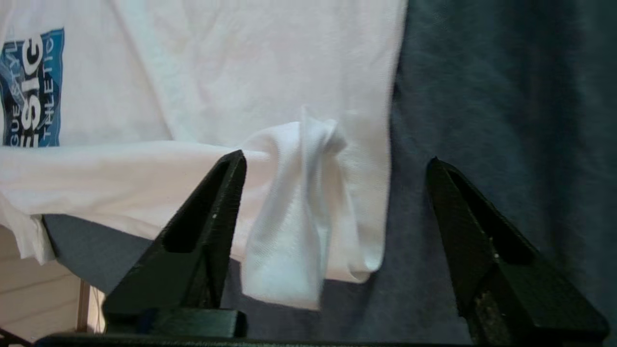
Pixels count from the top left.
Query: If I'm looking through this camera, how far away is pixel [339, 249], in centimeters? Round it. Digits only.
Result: 15
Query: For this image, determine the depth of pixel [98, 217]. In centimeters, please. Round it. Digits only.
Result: 27
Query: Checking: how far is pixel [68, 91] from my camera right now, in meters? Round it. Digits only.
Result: 0.30
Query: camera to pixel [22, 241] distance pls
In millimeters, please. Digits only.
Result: 374
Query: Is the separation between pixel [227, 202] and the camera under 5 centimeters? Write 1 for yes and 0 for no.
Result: 0
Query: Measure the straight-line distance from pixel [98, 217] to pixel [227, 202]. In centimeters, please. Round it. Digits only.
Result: 24
